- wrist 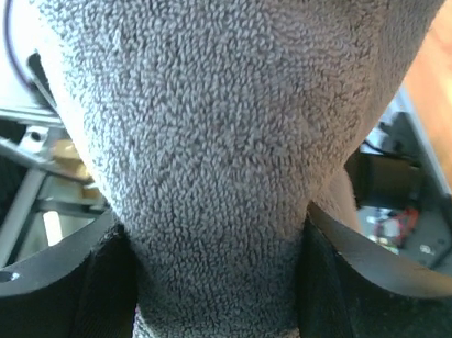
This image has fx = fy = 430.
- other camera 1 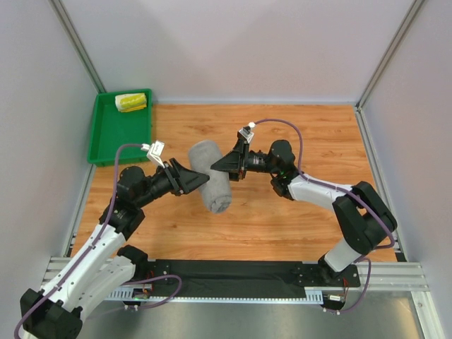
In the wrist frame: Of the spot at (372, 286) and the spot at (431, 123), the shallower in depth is the spot at (372, 286).
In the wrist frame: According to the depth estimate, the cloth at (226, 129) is 81 millimetres from the camera.
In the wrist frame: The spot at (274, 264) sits 99 millimetres from the camera.
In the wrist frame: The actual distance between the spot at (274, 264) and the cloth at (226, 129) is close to 35 millimetres.
